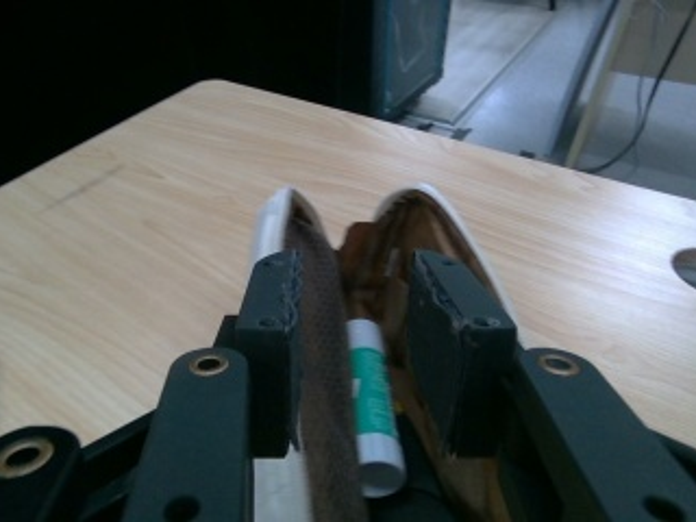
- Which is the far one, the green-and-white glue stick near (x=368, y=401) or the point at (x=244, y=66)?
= point at (x=244, y=66)
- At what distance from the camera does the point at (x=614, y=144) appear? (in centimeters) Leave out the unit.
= 163.8
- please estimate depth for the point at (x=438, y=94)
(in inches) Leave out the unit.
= 79.3
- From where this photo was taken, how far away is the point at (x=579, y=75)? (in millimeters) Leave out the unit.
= 1511
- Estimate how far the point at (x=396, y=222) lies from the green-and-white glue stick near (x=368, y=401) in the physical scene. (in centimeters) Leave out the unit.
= 9.8
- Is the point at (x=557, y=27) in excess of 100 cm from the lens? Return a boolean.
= True
